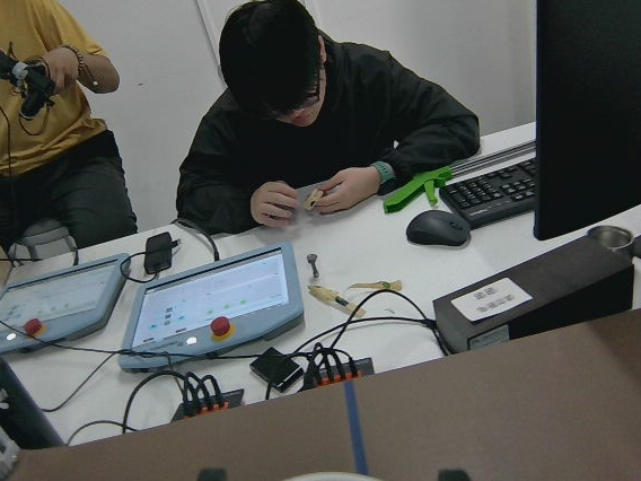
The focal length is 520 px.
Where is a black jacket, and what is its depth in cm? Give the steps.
Position in the image: (379, 107)
Edges: (183, 162), (443, 89)
Apparent size = √((443 − 183)² + (162 − 89)²) = 270 px
Physical size ≈ 60.6 cm
Distance = focal length × physical size / apparent size = 520 × 60.6 / 270 = 116.7 cm
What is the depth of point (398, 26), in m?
2.226
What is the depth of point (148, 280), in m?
1.023
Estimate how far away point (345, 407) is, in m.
0.514
